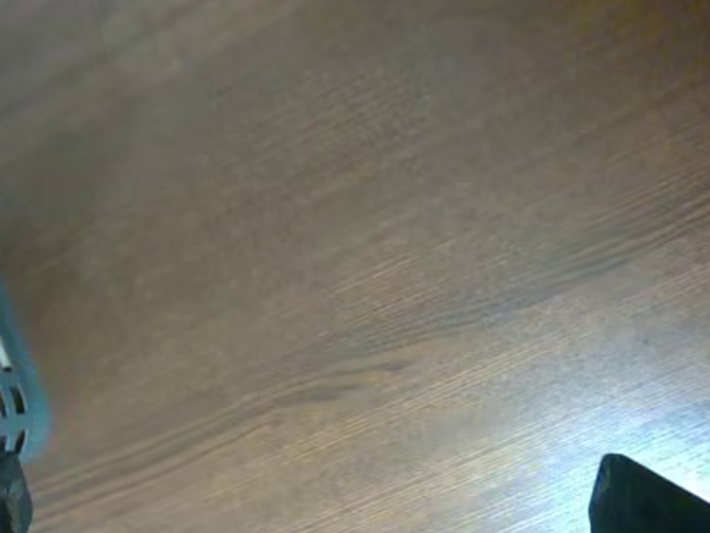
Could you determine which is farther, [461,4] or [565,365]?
[461,4]

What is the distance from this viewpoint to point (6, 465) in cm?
8.4

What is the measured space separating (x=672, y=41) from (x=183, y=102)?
0.358 metres

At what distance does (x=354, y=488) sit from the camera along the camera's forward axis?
0.391 metres

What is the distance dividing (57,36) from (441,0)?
0.306 m

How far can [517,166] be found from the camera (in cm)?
41.4

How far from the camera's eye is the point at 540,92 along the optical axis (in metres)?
0.421

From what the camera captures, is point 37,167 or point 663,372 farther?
point 37,167

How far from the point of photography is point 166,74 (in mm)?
436

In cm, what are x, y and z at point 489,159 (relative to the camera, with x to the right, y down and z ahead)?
(9.5, -7.6, 41.6)

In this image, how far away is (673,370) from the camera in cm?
39.2

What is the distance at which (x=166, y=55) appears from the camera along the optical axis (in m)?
0.438

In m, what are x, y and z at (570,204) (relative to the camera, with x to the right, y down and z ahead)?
(0.149, -0.043, 0.409)

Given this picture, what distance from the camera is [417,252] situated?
410 millimetres

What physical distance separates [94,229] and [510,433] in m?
0.336

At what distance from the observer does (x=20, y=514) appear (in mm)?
89

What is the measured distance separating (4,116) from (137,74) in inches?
4.55

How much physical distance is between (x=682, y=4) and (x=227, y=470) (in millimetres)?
464

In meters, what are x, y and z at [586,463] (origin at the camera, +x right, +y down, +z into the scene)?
(0.152, 0.130, 0.387)

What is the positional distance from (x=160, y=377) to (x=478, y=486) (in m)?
0.235
